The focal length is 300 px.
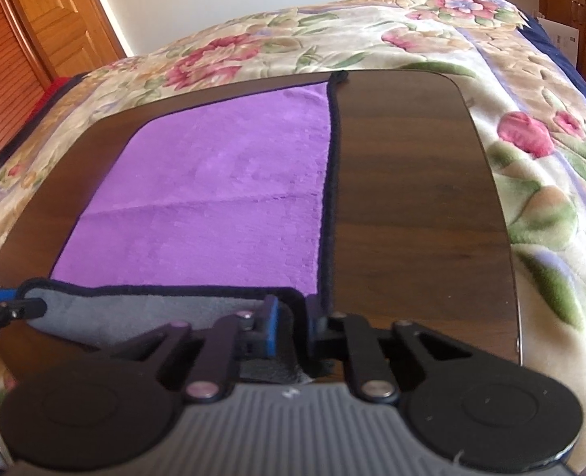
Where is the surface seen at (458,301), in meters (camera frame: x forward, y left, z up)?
(0.150, -0.095, -0.037)

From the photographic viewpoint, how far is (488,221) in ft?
0.568

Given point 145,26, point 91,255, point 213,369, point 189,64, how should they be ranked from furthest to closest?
point 145,26 → point 189,64 → point 91,255 → point 213,369

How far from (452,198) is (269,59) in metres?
0.431

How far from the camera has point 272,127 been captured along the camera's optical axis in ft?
0.917

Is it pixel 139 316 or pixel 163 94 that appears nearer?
pixel 139 316

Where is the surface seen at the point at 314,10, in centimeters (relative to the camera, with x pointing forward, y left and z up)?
(59.7, -5.6, 57.6)

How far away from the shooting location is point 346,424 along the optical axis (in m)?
0.047

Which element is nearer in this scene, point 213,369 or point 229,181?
point 213,369

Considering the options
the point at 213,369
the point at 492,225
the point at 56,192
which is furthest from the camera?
the point at 56,192

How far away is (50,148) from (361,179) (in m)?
0.722

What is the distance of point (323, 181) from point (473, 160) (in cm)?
12.6

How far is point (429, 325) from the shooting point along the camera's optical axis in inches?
5.79

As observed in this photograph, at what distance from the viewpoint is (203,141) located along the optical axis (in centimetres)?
29.5

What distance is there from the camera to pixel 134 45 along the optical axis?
145.3cm

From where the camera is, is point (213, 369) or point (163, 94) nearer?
point (213, 369)

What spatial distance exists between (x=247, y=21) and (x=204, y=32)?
0.158 metres

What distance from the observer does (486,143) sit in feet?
0.720

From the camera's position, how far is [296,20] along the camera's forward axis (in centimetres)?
58.8

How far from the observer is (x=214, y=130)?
0.994 feet

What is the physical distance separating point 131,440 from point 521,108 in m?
0.396

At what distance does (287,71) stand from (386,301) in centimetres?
36.3

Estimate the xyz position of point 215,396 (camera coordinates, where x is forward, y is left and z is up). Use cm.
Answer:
(5.4, 1.6, -3.3)
